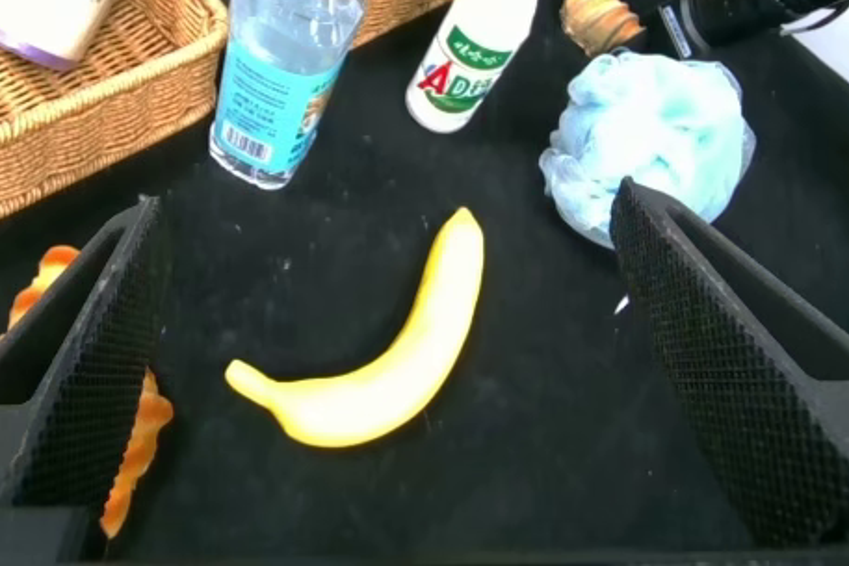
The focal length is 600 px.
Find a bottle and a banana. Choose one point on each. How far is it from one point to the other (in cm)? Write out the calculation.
Bottle: pixel (483, 34), depth ≈ 36.6 cm
Banana: pixel (335, 411), depth ≈ 29.2 cm
Difference in the image plane ≈ 22.7 cm
Depth difference = 36.6 - 29.2 = 7.4 cm
Straight-line distance = sqrt(difference in the image plane^2 + depth difference^2) = sqrt(22.7^2 + 7.4^2) = 23.9 cm
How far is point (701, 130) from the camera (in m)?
0.36
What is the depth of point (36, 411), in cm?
7.5
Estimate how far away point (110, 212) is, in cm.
33.9
